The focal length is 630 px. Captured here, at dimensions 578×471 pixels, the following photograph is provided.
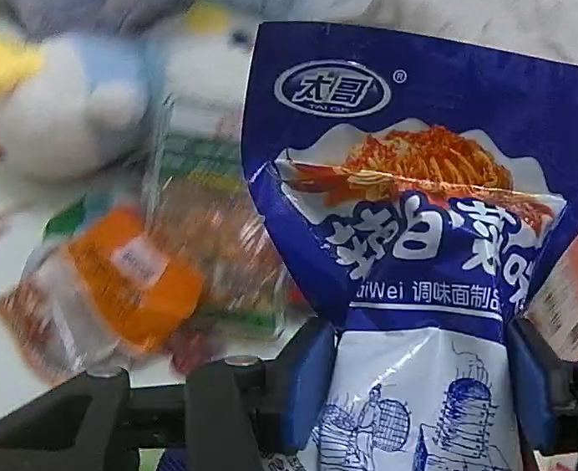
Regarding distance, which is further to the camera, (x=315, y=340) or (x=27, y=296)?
(x=27, y=296)

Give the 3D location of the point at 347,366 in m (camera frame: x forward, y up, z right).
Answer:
(0.132, -0.028, 0.012)

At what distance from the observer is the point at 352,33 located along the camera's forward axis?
0.512 ft

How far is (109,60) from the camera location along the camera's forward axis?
396 millimetres

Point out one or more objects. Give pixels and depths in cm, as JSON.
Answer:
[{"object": "orange packet", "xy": [130, 273], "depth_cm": 36.8}, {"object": "plush toy", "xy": [63, 106], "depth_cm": 37.7}]

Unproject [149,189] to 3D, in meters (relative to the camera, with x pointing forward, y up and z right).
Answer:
(0.407, 0.029, -0.093)

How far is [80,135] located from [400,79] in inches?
11.05

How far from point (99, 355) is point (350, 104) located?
24.8 cm

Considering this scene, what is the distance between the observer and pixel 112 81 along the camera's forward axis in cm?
38.6

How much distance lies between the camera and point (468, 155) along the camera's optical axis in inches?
6.38

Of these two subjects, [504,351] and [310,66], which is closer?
[504,351]

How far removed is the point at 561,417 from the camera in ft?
0.316

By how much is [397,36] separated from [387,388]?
0.294 feet

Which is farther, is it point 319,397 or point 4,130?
point 4,130

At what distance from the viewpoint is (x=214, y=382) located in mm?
99

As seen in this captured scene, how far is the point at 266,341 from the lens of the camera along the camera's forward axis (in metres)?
0.390

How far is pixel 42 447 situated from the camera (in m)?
0.087

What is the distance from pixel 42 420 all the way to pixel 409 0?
54.9 cm
